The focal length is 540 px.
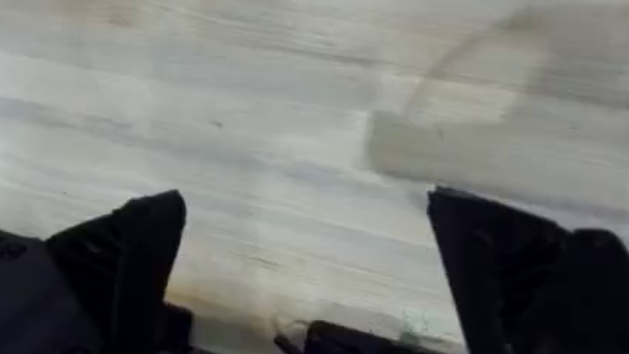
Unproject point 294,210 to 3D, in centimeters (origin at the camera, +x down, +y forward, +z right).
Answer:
(3.1, 50.1, -1.9)

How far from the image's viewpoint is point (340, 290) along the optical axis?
50.8 cm

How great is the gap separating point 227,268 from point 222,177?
0.304ft

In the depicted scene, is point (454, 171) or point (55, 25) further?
point (55, 25)

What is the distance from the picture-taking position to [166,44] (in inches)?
19.51

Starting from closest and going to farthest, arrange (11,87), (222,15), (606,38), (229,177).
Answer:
(606,38), (222,15), (229,177), (11,87)

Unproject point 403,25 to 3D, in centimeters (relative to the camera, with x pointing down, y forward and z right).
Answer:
(-12.5, 44.2, 7.3)

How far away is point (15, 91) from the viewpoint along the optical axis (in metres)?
0.548

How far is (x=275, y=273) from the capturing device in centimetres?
52.1

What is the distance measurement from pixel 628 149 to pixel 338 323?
290 mm

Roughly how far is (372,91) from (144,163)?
236 millimetres

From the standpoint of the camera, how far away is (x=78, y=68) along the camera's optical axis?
0.524 metres

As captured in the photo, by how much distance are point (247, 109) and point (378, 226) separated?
0.524 ft

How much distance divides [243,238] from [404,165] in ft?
0.563

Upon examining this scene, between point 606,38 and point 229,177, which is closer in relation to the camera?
point 606,38

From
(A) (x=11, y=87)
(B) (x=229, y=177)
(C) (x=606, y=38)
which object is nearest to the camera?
(C) (x=606, y=38)

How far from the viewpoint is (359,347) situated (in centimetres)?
50.7

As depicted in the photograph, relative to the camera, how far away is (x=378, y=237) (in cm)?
48.8

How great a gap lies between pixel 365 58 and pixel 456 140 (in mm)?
103

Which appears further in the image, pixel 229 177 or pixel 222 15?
pixel 229 177

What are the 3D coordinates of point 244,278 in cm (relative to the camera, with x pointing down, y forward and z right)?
(10.0, 53.0, -6.9)

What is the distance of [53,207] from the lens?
0.567m

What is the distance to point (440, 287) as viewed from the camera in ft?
1.590
